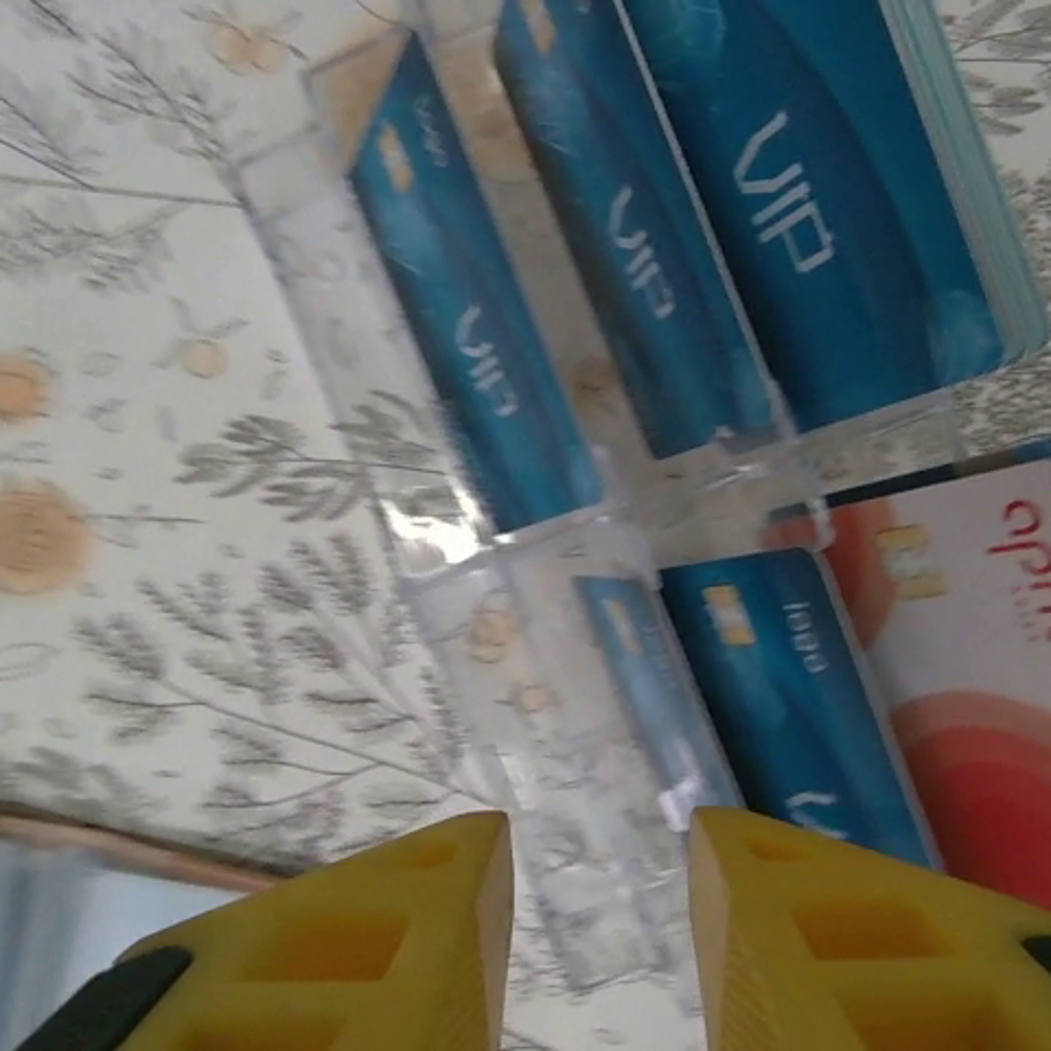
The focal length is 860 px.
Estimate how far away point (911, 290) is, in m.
0.094
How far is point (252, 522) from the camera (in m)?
0.215
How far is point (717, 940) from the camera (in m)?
0.076
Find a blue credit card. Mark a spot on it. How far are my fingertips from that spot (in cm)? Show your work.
Where the fingertips would meet: pixel (601, 850), depth ≈ 9.3 cm
Blue credit card: pixel (528, 458), depth ≈ 16.1 cm
Forward = object depth − fingertip depth = 16.1 − 9.3 = 6.8 cm
Right of the fingertips ≈ -1.3 cm
Down from the fingertips ≈ -4.8 cm
Total distance = √(forward² + right² + down²) = √(6.8² + (-1.3)² + (-4.8)²) = 8.4 cm
